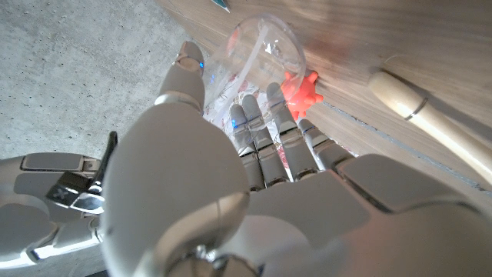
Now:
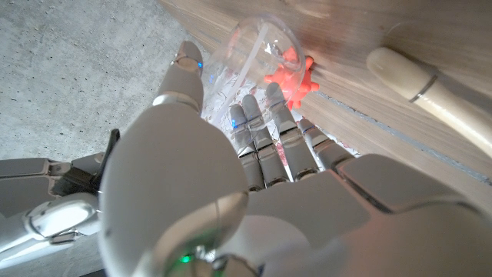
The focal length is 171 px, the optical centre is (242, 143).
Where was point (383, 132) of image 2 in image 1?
[382, 139]
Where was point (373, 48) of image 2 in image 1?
[373, 72]
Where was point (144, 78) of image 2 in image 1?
[149, 82]
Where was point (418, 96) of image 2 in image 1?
[412, 115]
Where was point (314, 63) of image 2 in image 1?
[318, 77]
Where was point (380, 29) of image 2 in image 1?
[378, 57]
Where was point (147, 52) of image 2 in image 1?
[153, 58]
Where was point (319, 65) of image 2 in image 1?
[323, 79]
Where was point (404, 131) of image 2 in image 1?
[402, 140]
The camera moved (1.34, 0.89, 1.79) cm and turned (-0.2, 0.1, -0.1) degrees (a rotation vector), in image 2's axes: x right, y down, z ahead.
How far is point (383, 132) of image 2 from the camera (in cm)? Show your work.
Same point in image 1: (382, 139)
Lens distortion: small
With the camera's turn undone = (382, 139) rotated by (0.2, -0.1, 0.1) degrees = (382, 139)
Parallax in y = 139 - 132 = 7 px, too small to triangulate
Depth by eye: about 24.6 cm
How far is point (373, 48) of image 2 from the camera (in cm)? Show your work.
Same point in image 1: (373, 72)
Lens distortion: small, but non-square pixels can throw off triangulation
Depth by eye: about 13.1 cm
